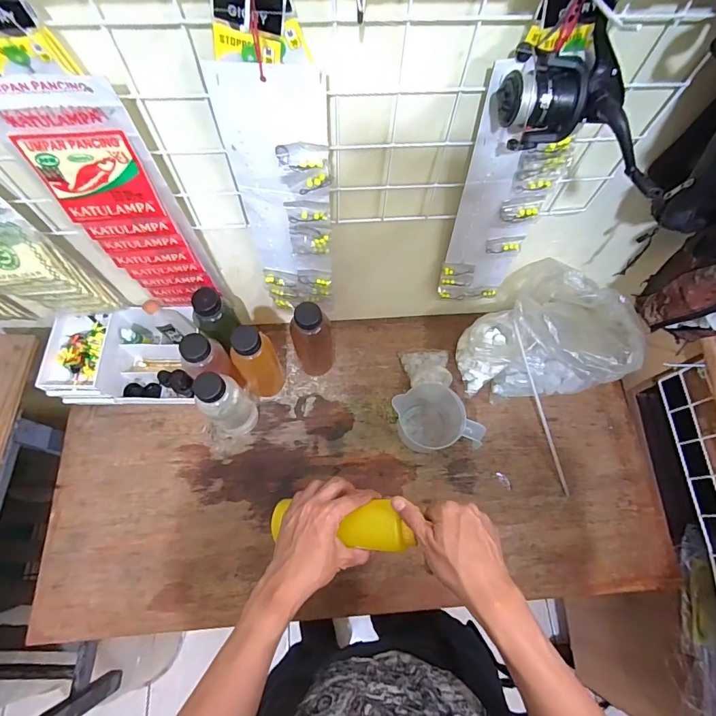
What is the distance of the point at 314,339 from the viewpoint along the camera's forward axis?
2.131 ft

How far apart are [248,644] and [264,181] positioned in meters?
0.46

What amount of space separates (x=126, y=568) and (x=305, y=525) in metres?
0.37

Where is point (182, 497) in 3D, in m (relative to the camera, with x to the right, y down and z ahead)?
(-0.288, 0.229, 0.681)

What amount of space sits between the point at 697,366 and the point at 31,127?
937 millimetres

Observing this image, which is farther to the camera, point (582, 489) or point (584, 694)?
point (582, 489)

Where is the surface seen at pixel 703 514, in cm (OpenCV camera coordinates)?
(56.7, 25.6, 68.2)

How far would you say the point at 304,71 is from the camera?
1.117ft

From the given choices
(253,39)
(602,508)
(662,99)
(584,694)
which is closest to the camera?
(253,39)

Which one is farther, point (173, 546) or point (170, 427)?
point (170, 427)

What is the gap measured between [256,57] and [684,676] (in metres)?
1.07

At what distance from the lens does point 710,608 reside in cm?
68.9

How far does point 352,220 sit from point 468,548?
1.348 feet

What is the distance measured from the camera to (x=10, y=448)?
25.84 inches

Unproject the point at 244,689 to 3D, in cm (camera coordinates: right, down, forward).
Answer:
(-10.3, 30.0, 37.6)

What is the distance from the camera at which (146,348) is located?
76.7cm

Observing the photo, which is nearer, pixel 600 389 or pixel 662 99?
pixel 662 99

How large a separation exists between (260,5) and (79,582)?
2.524ft

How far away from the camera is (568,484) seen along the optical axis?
0.70m

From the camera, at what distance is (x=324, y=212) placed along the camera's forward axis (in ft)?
1.54

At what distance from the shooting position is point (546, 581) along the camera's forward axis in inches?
26.02

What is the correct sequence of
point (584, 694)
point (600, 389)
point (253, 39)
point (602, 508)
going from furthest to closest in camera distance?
point (600, 389) > point (602, 508) > point (584, 694) > point (253, 39)

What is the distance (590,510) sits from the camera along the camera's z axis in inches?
26.97
